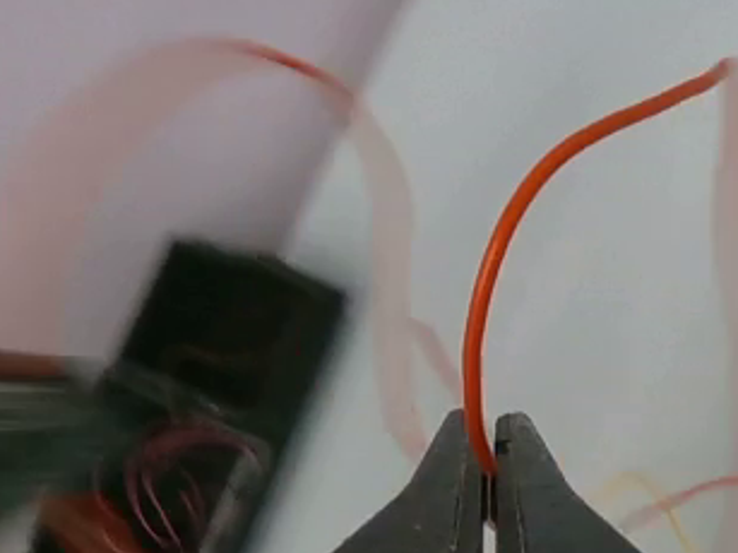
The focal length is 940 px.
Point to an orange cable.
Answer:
(537, 186)

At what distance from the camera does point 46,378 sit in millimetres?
150

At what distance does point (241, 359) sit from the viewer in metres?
0.736

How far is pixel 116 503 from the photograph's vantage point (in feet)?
2.415

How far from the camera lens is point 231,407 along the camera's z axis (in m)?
0.707

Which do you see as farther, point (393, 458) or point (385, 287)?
point (385, 287)

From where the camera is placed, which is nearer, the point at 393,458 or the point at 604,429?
the point at 604,429

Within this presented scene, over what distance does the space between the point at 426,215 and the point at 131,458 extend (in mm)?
295

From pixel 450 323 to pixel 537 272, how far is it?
77 mm

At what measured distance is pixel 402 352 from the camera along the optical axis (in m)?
0.699

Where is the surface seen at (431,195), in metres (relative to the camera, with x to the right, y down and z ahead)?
(0.051, -0.063, 0.747)

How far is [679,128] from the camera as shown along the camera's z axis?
0.612 metres

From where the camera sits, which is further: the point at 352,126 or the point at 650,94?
the point at 352,126

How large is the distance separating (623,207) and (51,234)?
443 millimetres

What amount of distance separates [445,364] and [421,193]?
158mm

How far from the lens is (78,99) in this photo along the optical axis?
761 mm

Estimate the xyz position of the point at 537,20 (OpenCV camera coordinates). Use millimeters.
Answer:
(135, -204, 749)

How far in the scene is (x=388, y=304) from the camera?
2.395 feet
